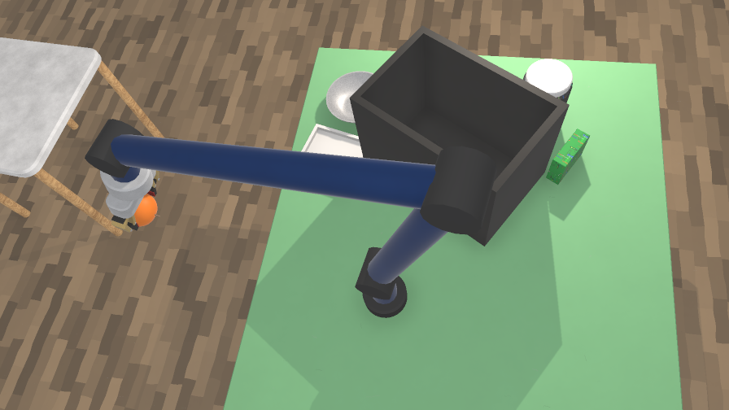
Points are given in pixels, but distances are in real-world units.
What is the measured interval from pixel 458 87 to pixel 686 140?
113.1 cm

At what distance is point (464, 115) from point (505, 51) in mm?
1043

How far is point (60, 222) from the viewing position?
1.889 metres

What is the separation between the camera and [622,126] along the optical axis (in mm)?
1082

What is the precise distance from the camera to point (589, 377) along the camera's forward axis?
0.883 m

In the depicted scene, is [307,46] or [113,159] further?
[307,46]

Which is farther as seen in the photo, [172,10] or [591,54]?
[172,10]

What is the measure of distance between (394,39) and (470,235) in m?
1.281

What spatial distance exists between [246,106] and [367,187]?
1572 mm

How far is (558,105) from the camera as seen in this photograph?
34.00 inches

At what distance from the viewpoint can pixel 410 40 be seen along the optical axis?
3.152ft

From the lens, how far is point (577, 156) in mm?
1028

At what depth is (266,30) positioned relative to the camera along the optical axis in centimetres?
218.2

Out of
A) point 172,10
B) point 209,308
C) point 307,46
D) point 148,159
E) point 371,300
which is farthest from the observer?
point 172,10

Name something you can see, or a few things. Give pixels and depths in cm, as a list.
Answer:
- box (567, 156): 98.9 cm

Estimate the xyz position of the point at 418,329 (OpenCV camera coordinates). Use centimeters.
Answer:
(9.6, 22.0, 95.1)

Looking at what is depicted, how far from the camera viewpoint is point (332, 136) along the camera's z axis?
115.2 cm

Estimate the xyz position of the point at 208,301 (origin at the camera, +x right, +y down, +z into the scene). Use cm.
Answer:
(-49.1, 30.4, 169.2)
